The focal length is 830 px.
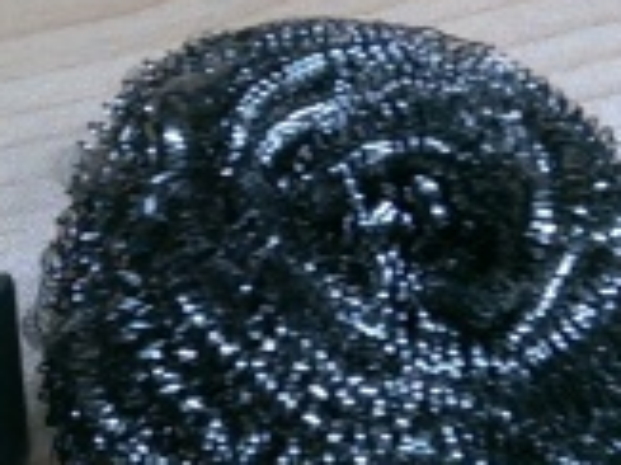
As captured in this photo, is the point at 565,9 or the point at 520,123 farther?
the point at 565,9

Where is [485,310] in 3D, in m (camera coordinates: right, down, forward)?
(0.015, 0.007, 0.071)

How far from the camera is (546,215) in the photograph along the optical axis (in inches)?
2.97

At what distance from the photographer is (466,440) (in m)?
0.068

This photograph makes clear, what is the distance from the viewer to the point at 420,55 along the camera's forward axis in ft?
0.270

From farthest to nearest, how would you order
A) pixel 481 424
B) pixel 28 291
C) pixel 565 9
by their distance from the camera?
1. pixel 565 9
2. pixel 28 291
3. pixel 481 424

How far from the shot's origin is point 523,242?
0.074 meters

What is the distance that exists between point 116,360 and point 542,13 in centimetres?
10.1

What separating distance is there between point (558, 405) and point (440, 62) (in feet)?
0.111

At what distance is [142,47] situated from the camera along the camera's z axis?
0.128 meters

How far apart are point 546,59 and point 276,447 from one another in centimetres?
9.3

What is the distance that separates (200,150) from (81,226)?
0.013 metres

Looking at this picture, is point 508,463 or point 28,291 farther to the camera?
point 28,291

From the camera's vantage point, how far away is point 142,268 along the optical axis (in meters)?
0.072

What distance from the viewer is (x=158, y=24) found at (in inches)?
5.14

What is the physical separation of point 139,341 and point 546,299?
35 mm

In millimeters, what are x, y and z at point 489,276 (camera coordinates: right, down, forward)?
(15, 4, 73)

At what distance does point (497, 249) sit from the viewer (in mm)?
74

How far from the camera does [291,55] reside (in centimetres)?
8.0

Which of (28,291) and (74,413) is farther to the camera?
(28,291)

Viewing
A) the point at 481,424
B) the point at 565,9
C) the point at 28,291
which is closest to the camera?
the point at 481,424

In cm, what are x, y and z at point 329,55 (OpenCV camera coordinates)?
(0.2, -1.7, 8.1)

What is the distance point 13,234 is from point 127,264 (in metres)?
0.049
